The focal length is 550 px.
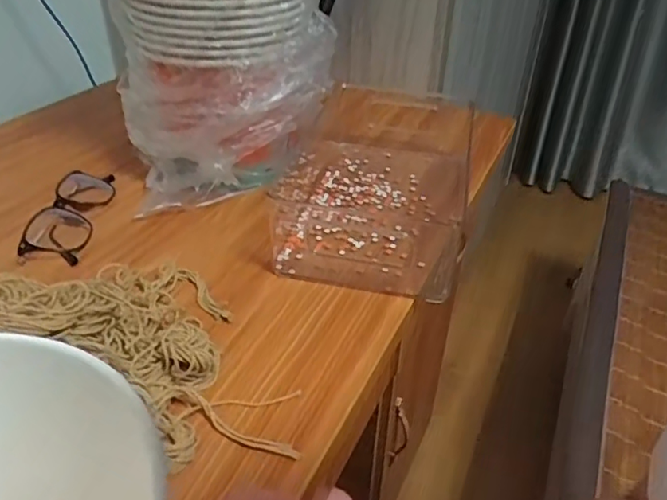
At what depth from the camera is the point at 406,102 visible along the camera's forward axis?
0.599 m

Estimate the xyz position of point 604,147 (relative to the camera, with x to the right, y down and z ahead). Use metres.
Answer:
(0.985, -0.373, 1.963)

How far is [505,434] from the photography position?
139.8 cm

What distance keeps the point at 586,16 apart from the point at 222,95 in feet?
3.171

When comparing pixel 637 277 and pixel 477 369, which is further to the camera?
pixel 477 369

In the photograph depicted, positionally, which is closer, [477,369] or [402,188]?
[402,188]

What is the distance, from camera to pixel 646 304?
912 mm

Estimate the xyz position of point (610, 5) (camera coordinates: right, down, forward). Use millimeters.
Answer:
(611, -540, 1192)

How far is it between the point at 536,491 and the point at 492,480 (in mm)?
122

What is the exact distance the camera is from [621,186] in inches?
43.16

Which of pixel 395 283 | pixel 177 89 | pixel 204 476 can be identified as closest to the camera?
pixel 204 476

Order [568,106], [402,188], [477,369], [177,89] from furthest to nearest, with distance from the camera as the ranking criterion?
[568,106] > [477,369] > [402,188] > [177,89]

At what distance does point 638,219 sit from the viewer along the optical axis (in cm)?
104.6

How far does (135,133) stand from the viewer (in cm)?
53.2

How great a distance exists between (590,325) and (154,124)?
0.965 metres

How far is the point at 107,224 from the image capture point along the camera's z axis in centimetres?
49.8

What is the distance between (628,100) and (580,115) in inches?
9.12

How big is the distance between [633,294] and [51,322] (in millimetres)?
908

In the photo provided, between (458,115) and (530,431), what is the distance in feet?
3.438

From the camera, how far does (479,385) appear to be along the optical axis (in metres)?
1.385

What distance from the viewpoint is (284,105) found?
0.508 m

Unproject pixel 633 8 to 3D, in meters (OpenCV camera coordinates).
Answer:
(0.730, -0.588, 1.311)
